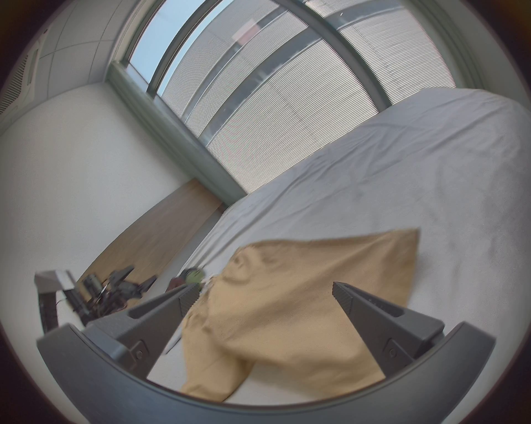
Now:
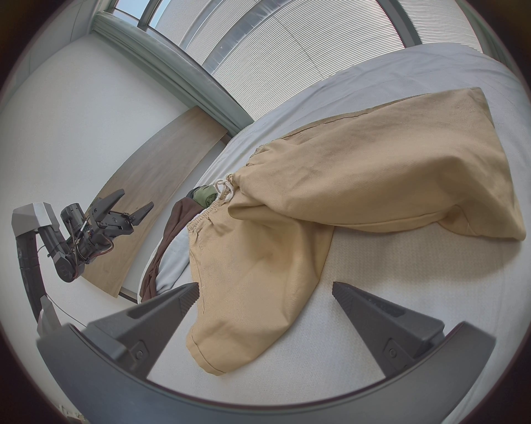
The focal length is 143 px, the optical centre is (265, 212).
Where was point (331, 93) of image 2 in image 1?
[299, 192]
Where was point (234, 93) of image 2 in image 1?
[228, 169]
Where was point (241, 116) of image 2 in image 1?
[235, 189]
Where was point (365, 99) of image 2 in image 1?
[317, 217]
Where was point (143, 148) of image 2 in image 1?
[145, 216]
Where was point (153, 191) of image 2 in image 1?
[152, 258]
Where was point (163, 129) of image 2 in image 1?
[165, 199]
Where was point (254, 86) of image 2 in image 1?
[245, 163]
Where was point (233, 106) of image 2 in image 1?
[227, 180]
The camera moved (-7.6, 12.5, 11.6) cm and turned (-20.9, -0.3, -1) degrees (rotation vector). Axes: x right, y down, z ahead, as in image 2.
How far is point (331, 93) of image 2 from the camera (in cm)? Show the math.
Match in image 1: (299, 192)
Lens distortion: too large to triangulate
Depth by eye ≈ 34.8 cm
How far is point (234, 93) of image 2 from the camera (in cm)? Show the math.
Match in image 1: (228, 169)
Lens distortion: too large to triangulate
Depth by eye ≈ 98.3 cm
